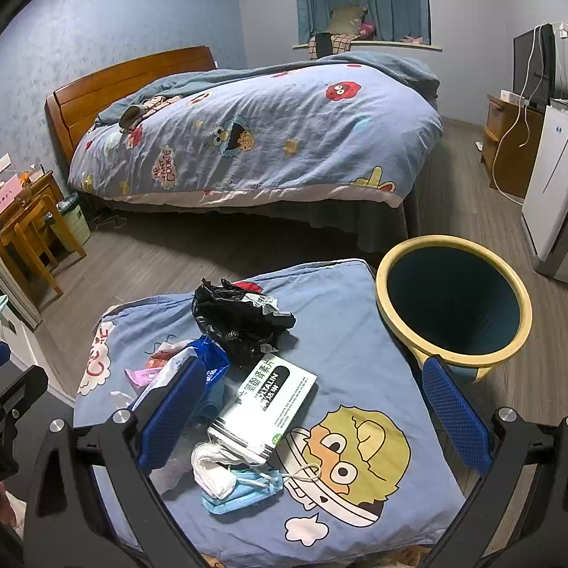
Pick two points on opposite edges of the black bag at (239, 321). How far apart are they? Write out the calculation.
Real size: about 13.4 cm
Endpoints: (197, 288), (276, 350)
Size in the image = sqrt((276 - 197)^2 + (350 - 288)^2) = 100 px
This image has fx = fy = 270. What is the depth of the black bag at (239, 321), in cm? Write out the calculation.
Distance = focal length * real size / size in the image = 270 * 13.4 / 100 = 36.2 cm
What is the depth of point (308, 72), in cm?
54.3
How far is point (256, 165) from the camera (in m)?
0.613
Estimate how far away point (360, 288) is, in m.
0.411
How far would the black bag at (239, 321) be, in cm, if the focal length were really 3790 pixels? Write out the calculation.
Distance = focal length * real size / size in the image = 3790 * 13.4 / 100 = 507.9 cm
